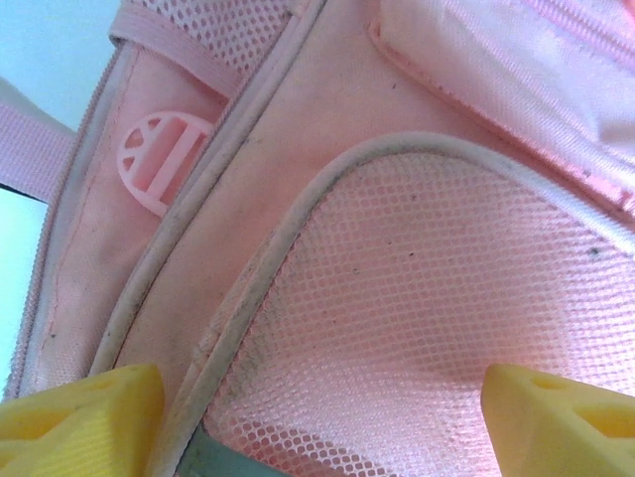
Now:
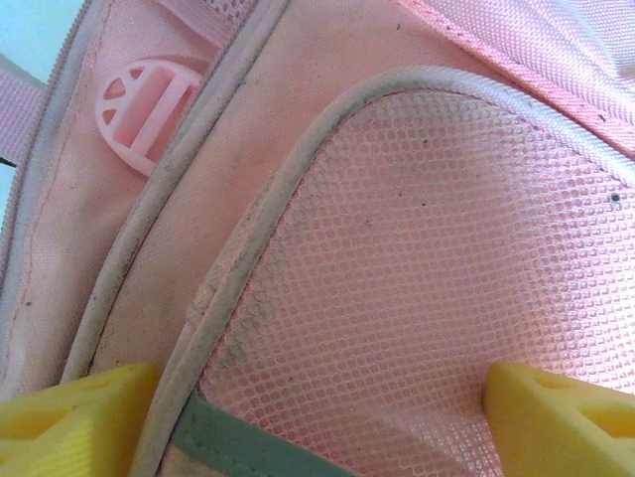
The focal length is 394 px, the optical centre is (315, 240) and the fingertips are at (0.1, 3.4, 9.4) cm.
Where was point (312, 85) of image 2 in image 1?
[310, 142]
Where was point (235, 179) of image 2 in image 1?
[239, 227]
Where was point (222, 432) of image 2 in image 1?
[223, 466]
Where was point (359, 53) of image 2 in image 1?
[356, 111]
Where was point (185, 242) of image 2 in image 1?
[192, 284]
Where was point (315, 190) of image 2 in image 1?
[309, 243]
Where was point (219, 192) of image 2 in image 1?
[224, 238]
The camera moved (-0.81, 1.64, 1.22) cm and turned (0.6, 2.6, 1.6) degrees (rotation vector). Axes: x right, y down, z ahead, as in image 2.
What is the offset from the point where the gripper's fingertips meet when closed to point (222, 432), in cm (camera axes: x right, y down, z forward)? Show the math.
Match in image 1: (223, 466)
Lens distortion: small
Without the rotation = (223, 466) rotated by (-0.6, -2.6, -1.6) degrees = (210, 477)
Shift in y = 477 - 432 = 45 px
Pixels from centre = 477 - 240 = 237 px
Depth = (focal length * move down - pixels from centre * move ahead) / shift = (394 * 1.64 - 237 * 1.22) / 45 = (646.16 - 289.14) / 45 = 357.02 / 45 = 7.9 cm
Right of the camera = (x - centre x) * depth / focal length = (222 - 315) * 7.9 / 394 = -1.9 cm
Down from the camera = (y - centre y) * depth / focal length = (432 - 240) * 7.9 / 394 = 3.8 cm
Offset = (right, down, depth) - fingertips = (-1.9, 3.8, 7.9) - (0.1, 3.4, 9.4) = (-2.0, 0.4, -1.5) cm
Between the fingers? maybe
